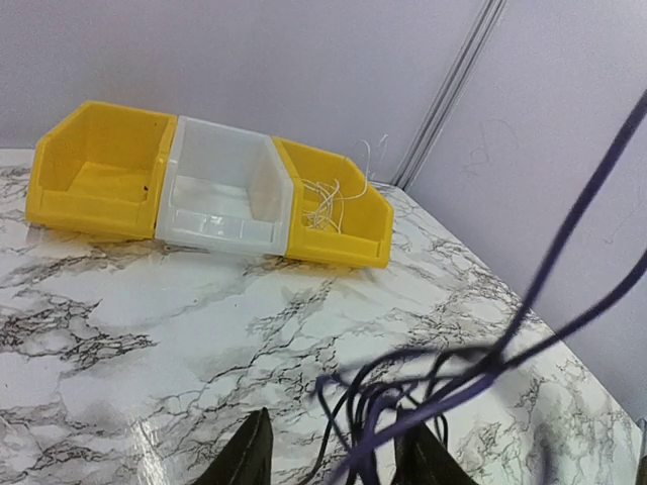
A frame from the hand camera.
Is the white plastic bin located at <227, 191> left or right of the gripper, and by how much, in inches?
left by 5 inches
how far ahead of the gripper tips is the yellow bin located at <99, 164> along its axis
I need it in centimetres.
around 30 centimetres
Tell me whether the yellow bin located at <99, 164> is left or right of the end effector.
left
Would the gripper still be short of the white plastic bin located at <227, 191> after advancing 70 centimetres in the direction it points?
no
